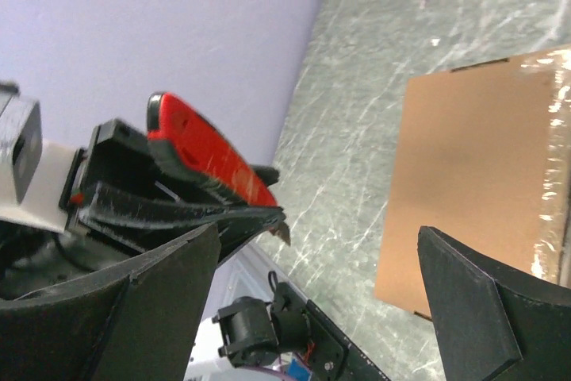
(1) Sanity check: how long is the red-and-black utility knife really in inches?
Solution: 3 inches
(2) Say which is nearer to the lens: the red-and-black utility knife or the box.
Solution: The red-and-black utility knife
